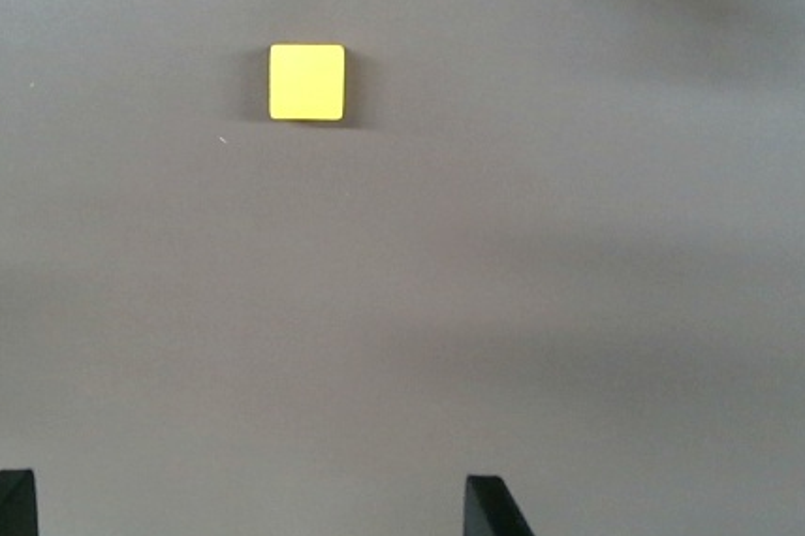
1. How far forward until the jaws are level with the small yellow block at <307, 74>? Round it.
The small yellow block at <307, 74>: 13 in.
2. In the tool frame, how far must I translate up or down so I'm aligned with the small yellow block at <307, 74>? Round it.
The gripper should go 5 in up.
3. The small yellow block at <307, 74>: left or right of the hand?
Right!
